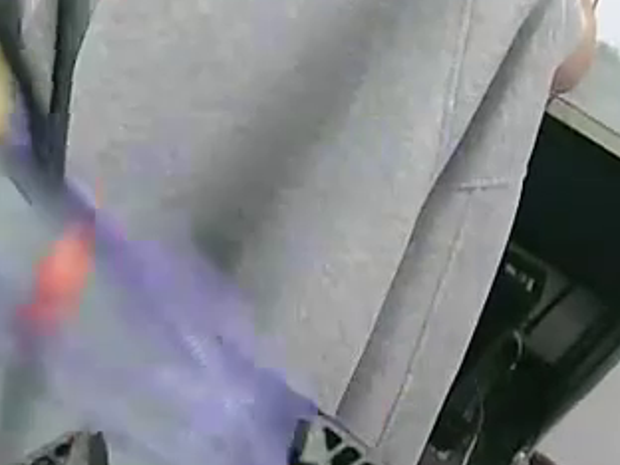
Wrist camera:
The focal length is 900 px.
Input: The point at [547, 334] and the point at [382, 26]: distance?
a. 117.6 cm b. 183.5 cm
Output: a
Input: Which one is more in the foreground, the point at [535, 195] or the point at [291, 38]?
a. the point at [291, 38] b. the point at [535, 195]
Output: a
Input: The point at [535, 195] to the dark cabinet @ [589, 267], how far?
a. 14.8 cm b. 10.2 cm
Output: a
